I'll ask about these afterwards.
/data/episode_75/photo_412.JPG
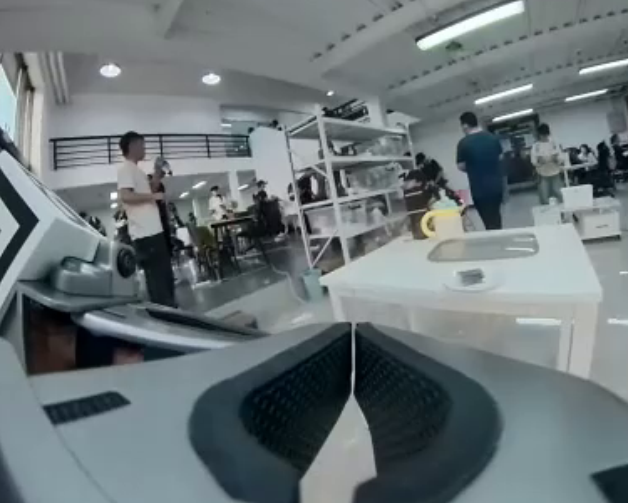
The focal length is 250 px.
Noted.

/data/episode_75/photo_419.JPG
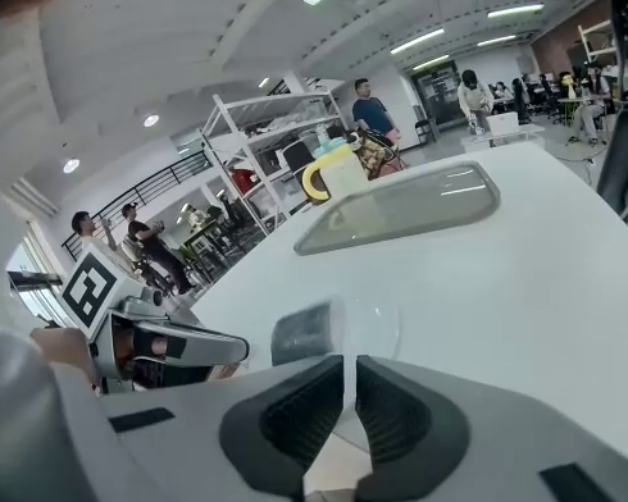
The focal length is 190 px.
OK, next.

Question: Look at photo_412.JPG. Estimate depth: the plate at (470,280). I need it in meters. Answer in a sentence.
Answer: Its depth is about 0.56m.

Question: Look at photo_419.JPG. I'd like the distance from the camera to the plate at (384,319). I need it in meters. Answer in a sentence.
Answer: I'd say 0.15m.

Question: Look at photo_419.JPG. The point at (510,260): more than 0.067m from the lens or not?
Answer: yes

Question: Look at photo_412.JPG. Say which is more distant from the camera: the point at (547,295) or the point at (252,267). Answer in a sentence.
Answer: I'd go with the point at (252,267).

